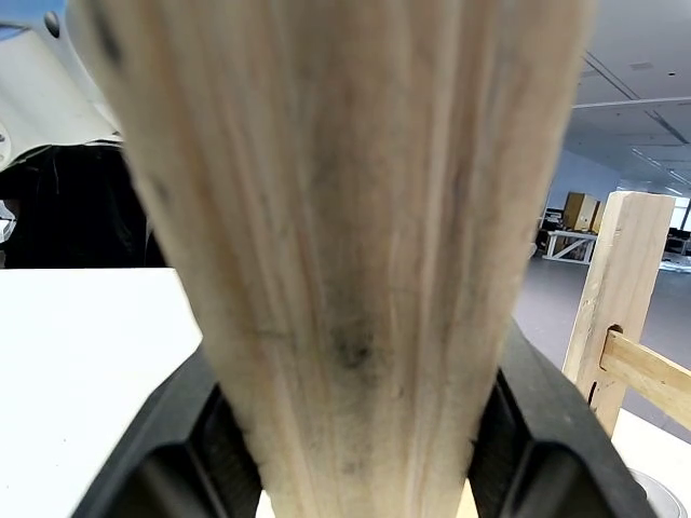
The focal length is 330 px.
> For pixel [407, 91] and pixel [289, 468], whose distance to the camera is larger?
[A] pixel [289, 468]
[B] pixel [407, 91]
A
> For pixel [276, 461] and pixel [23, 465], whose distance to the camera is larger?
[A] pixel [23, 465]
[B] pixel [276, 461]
A
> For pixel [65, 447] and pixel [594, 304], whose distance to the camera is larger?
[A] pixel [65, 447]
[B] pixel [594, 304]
A
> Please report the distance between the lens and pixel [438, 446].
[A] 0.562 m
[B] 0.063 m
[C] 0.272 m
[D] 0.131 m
B
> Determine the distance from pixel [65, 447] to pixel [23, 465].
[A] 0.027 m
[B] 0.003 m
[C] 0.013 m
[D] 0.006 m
A
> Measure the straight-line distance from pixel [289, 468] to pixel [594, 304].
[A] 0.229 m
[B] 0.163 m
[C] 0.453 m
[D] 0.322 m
A
